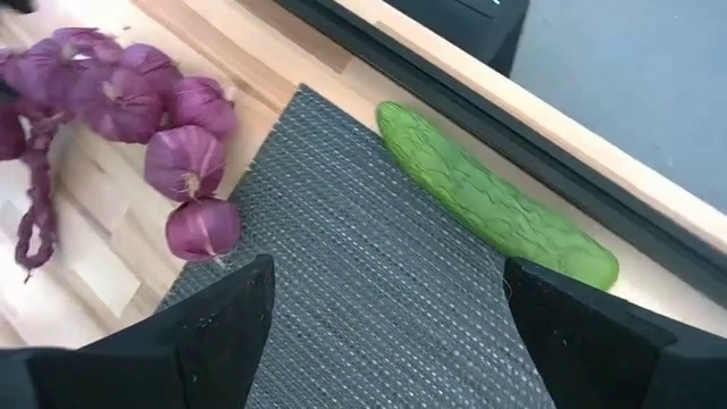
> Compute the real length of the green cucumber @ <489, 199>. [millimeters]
It comes to about 162 mm.
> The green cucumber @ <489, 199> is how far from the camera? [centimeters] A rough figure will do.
The green cucumber @ <489, 199> sits about 21 cm away.
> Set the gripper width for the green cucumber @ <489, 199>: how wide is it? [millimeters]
Roughly 35 mm.
